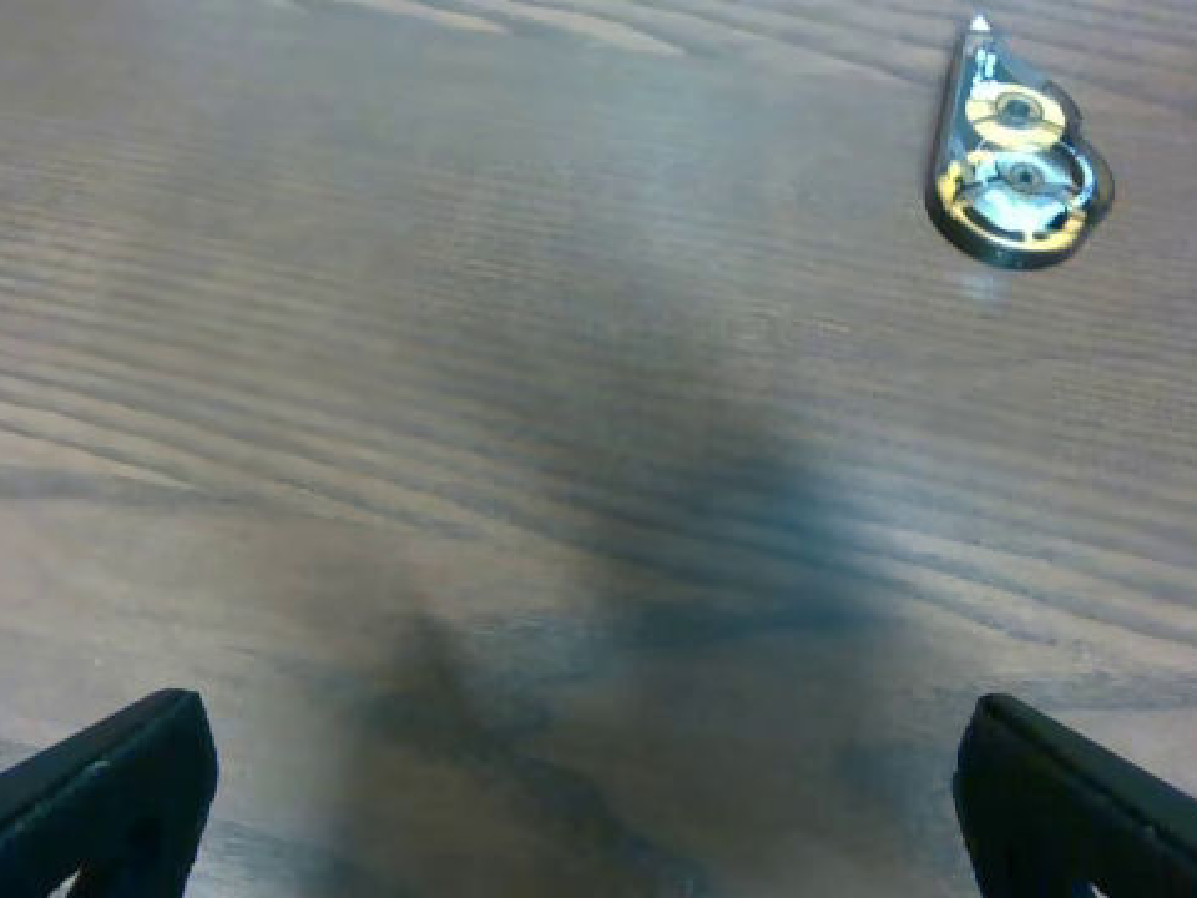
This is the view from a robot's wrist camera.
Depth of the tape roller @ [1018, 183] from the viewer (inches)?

It's roughly 8.8 inches from the lens.

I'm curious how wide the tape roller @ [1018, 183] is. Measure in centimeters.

Looks like 5.7 centimeters.

